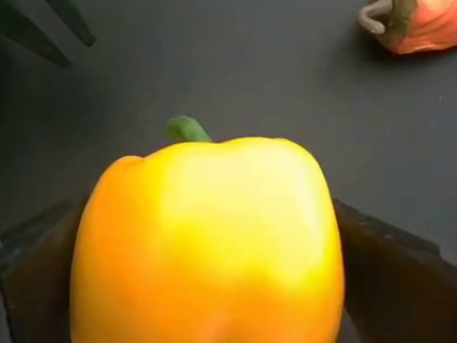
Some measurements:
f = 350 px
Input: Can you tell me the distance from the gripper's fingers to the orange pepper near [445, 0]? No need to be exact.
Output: About 5 inches.
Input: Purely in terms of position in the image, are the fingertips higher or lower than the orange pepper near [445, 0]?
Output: Lower.
